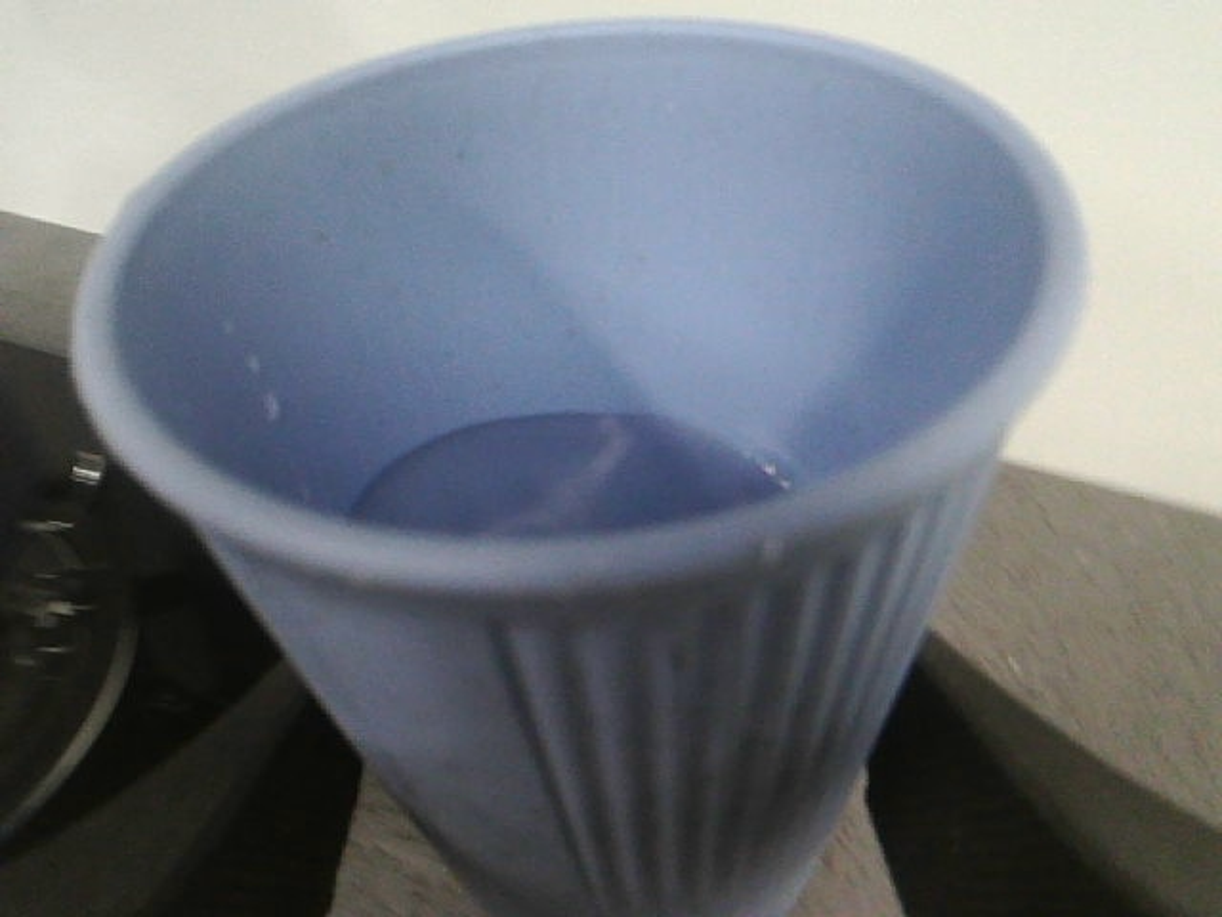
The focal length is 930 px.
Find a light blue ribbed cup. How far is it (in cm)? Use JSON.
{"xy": [575, 251], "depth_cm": 12.2}
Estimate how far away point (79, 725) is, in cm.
27.3
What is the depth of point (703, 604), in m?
0.063
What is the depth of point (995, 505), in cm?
39.6
